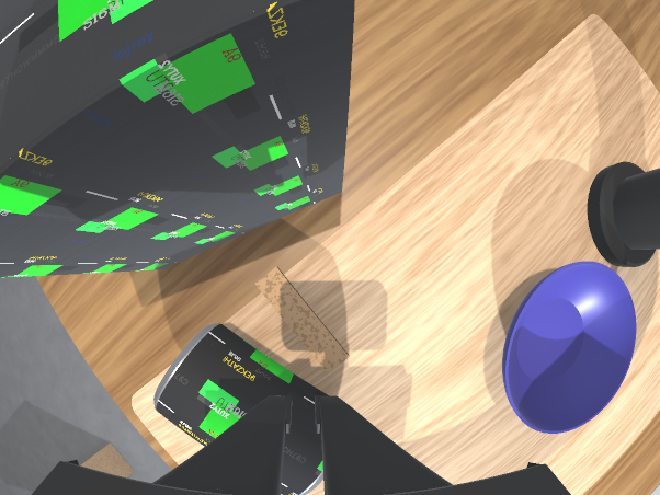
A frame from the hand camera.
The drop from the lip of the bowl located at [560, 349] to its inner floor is 3.8 cm.
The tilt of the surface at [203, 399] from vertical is 77°.
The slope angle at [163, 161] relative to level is 90°.
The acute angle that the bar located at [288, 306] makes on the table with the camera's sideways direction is 51°.
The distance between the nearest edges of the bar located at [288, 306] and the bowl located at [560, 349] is 10.6 cm.
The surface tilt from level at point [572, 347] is 0°.
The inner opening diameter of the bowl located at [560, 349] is 12.2 cm.
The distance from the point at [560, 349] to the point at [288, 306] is 22.0 cm.
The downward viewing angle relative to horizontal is 88°.
